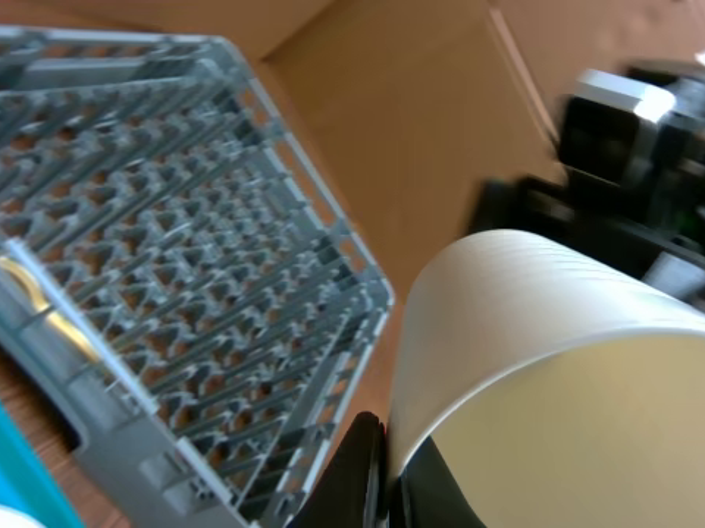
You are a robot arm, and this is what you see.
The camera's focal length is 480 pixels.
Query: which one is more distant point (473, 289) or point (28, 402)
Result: point (28, 402)
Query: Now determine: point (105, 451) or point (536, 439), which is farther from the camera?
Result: point (105, 451)
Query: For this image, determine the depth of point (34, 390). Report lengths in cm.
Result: 41.4 cm
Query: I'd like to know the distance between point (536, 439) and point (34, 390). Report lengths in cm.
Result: 42.8 cm
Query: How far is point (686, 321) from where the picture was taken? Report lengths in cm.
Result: 6.8 cm
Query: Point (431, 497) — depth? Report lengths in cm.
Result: 6.0 cm
